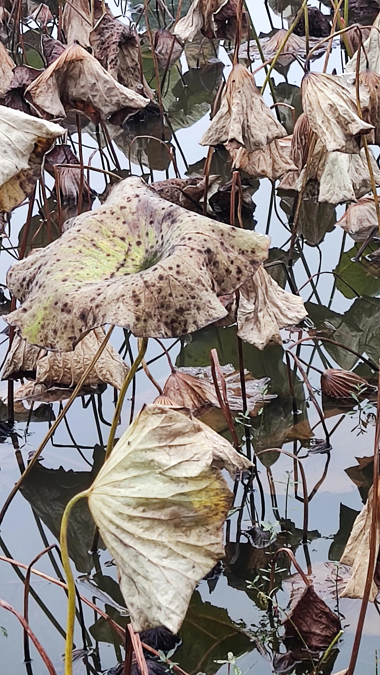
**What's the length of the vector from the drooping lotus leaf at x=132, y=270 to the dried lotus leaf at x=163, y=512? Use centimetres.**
About 40.9 centimetres apart.

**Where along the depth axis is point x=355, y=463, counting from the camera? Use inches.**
The camera is 110.7 inches from point x=355, y=463.

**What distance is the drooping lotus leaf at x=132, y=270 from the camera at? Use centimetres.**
About 192.4 centimetres from the camera.

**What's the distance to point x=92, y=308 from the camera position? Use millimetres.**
It's about 1793 millimetres away.

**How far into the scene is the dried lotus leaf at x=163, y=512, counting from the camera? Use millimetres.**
Roughly 1714 millimetres from the viewpoint.

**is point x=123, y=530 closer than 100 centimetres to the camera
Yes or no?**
No.

